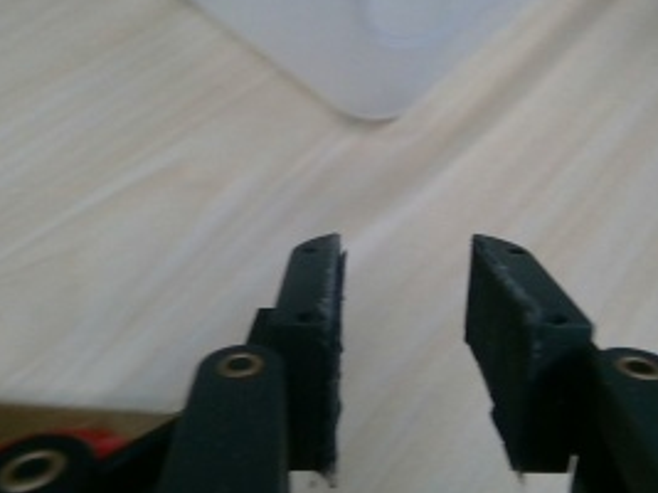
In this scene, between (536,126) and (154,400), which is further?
(536,126)

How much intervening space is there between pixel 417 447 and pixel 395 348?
0.031m

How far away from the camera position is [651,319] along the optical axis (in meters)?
0.184

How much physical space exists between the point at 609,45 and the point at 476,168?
0.106m

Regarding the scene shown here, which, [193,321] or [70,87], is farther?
[70,87]

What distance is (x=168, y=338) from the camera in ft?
0.569

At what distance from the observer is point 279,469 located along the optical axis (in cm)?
5.4

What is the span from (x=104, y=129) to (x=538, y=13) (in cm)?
20.4

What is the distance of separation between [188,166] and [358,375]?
0.100 meters

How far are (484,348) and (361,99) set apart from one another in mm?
142

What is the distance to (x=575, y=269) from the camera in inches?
7.52

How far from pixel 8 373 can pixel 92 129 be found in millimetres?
93

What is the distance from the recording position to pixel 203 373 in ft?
0.231

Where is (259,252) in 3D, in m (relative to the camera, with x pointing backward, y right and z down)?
(-0.189, -0.024, 0.002)

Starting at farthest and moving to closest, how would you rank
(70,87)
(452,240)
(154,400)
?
(70,87) > (452,240) > (154,400)

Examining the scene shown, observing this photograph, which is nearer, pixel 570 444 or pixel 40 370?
pixel 570 444

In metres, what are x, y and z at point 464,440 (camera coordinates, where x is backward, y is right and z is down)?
(-0.163, 0.042, 0.060)

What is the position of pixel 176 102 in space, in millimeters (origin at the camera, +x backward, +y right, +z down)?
(-216, -60, -57)

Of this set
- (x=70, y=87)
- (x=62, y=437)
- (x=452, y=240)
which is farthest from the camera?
(x=70, y=87)

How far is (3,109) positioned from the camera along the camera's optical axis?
21.0 cm

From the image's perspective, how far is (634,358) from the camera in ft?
0.224

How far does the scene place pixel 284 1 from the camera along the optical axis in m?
0.199

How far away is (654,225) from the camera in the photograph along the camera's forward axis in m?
0.201
